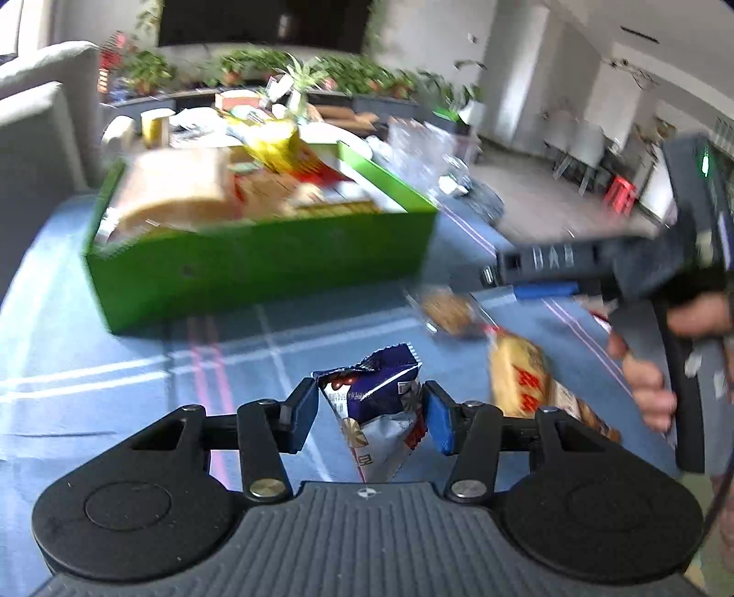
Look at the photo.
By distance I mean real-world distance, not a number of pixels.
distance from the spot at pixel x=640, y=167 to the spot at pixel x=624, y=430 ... 5690 mm
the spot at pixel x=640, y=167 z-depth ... 3672 mm
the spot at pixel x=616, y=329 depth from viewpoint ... 153 mm
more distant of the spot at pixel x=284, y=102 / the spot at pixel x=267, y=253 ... the spot at pixel x=284, y=102
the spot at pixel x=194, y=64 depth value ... 1685 mm
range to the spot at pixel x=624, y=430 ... 207 mm
